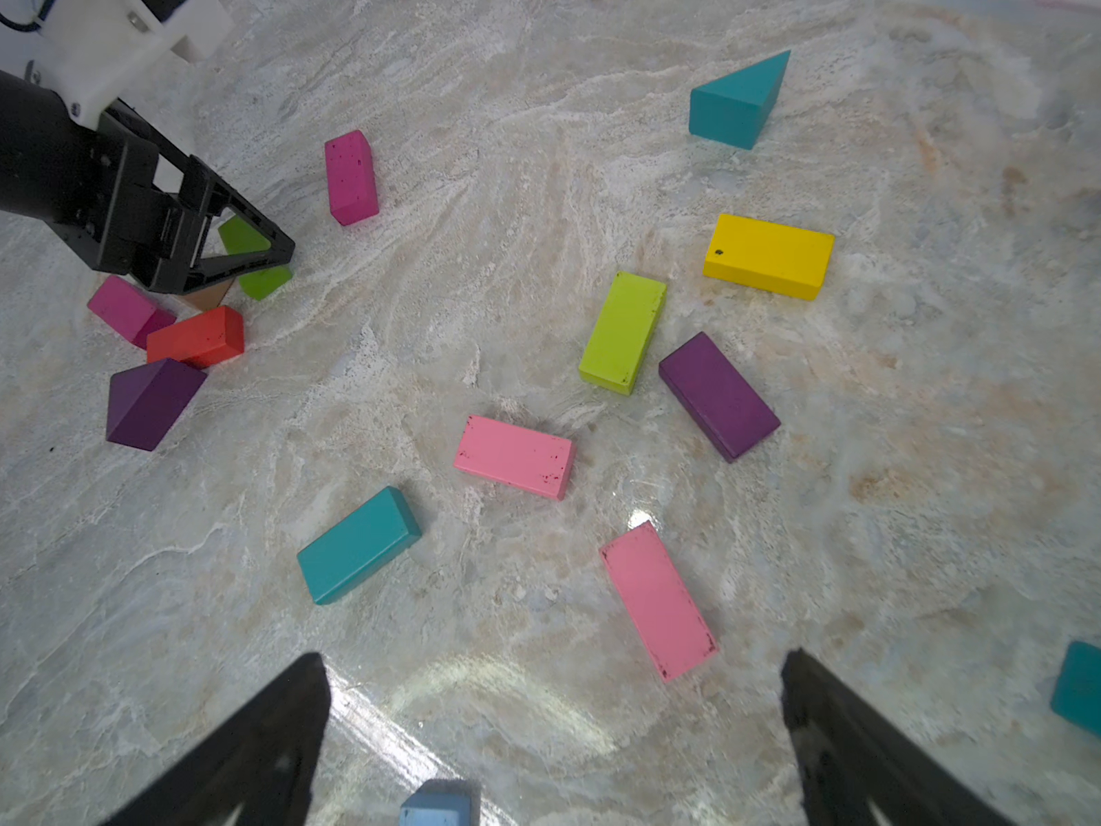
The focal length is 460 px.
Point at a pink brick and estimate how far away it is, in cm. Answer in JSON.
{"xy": [658, 600], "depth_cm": 21.2}
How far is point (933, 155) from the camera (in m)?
0.264
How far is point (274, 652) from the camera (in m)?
0.253
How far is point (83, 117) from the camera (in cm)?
21.5
